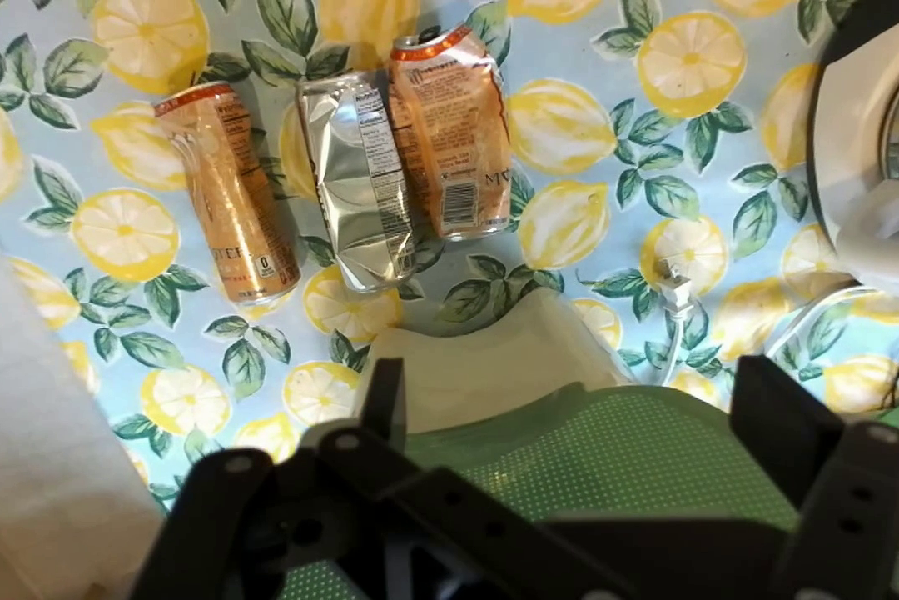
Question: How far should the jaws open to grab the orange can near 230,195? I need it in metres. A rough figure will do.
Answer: About 0.05 metres, judging by the image.

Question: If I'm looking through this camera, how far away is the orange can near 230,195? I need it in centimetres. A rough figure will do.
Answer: 43 centimetres.

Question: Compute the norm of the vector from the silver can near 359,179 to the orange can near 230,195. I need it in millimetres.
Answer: About 90 millimetres, straight-line.

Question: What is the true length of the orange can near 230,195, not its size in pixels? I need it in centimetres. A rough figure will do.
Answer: 15 centimetres.

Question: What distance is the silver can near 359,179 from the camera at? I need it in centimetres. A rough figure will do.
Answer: 44 centimetres from the camera.

